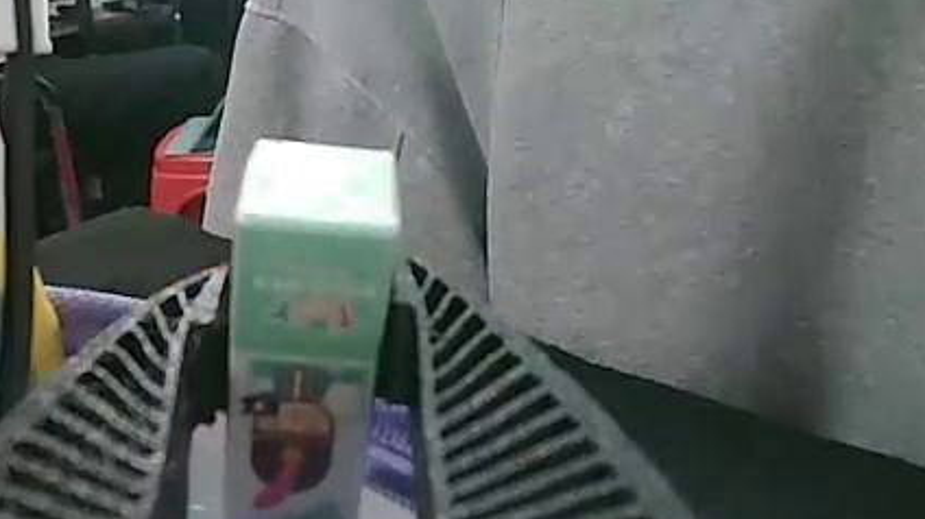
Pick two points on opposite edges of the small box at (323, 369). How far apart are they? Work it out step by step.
Real size ~ 1.7 cm
Endpoints: (231, 359), (374, 375)
Size in the image = sqrt((374 - 231)**2 + (375 - 359)**2) = 144 px
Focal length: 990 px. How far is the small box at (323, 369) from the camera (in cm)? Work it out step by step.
Distance = focal length * real size / size in the image = 990 * 1.7 / 144 = 11.7 cm
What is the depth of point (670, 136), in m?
0.468
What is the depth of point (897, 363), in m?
0.428
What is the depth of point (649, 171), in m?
0.477
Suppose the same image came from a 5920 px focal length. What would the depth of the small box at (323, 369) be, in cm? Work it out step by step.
Distance = focal length * real size / size in the image = 5920 * 1.7 / 144 = 69.9 cm
